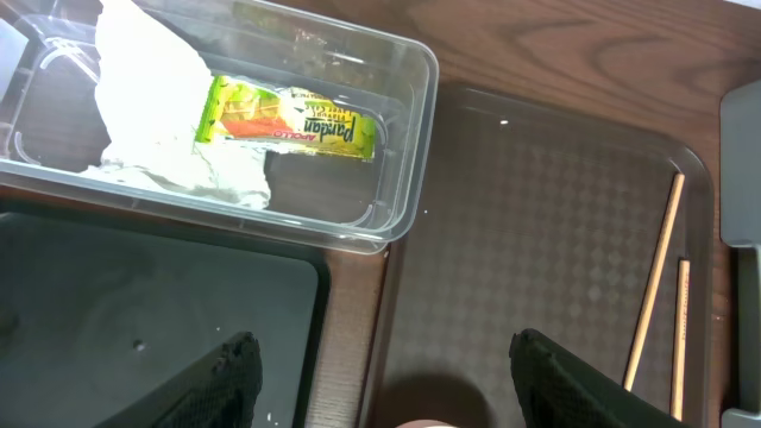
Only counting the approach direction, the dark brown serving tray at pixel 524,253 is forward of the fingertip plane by 23 cm.
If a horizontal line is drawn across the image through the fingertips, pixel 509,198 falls above it.
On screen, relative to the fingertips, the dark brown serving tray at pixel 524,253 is higher.
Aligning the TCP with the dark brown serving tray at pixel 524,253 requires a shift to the right.
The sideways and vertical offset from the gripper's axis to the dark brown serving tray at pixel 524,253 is 13 cm right and 11 cm down.
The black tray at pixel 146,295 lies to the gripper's left.
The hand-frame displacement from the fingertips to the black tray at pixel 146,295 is 18 cm left, 11 cm down and 17 cm forward.
